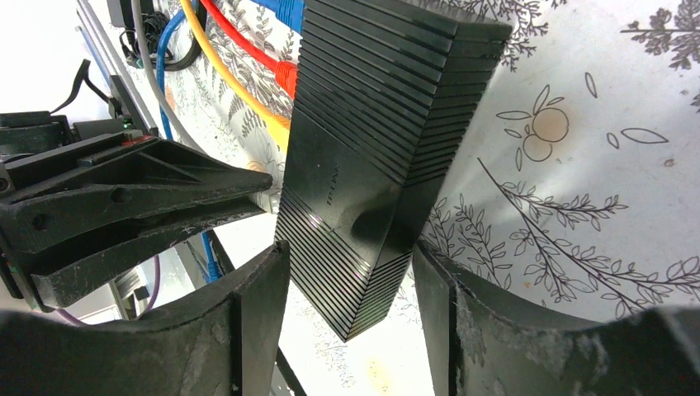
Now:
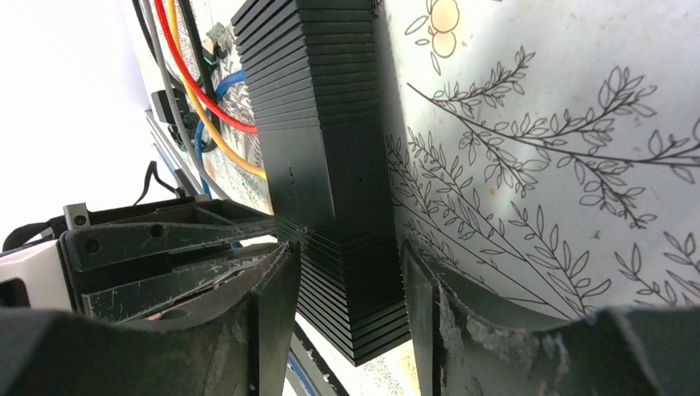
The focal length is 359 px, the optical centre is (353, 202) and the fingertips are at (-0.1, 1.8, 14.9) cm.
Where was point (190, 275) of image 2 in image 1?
[159, 239]
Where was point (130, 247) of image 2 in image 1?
[88, 216]
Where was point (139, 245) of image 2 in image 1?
[99, 213]
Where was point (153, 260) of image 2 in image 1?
[116, 224]
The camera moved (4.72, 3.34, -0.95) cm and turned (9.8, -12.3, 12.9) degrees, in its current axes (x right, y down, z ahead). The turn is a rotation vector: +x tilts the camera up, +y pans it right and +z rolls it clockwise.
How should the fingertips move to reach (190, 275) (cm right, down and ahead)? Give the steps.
Same point in image 1: (159, 239)
Lens distortion: small
With the camera's turn undone = (159, 239) rotated by (-9.8, 12.3, -12.9) degrees = (262, 329)
Parallax in x = 262 - 190 = 72 px
Pixels from centre = 262 - 353 = -91 px
Depth = (focal length * move right - pixels from centre * move ahead) / parallax = (359 * 4.72 - (-91) * (-0.95)) / 72 = (1694.48 - 86.45) / 72 = 1608.03 / 72 = 22.3 cm
Right of the camera = (x - centre x) * depth / focal length = (190 - 353) * 22.3 / 359 = -10.1 cm
Down from the camera = (y - centre y) * depth / focal length = (275 - 202) * 22.3 / 359 = 4.5 cm
From the fingertips = (right, down, depth) - fingertips = (-10.1, 4.5, 22.3) - (-0.1, 1.8, 14.9) = (-10.0, 2.7, 7.4) cm
Is that point where the fingertips would close? no
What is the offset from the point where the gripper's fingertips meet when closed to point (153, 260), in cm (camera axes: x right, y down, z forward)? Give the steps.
Same point in image 1: (116, 224)
Lens distortion: small
With the camera's turn undone = (116, 224) rotated by (-9.8, 12.3, -12.9) degrees = (224, 322)
Parallax in x = 224 - 153 = 71 px
Pixels from centre = 224 - 353 = -129 px
Depth = (focal length * move right - pixels from centre * move ahead) / parallax = (359 * 4.72 - (-129) * (-0.95)) / 71 = (1694.48 - 122.55) / 71 = 1571.93 / 71 = 22.1 cm
Right of the camera = (x - centre x) * depth / focal length = (153 - 353) * 22.1 / 359 = -12.3 cm
Down from the camera = (y - centre y) * depth / focal length = (260 - 202) * 22.1 / 359 = 3.6 cm
From the fingertips = (right, down, depth) - fingertips = (-12.3, 3.6, 22.1) - (-0.1, 1.8, 14.9) = (-12.2, 1.8, 7.2) cm
Is that point where the fingertips would close? no
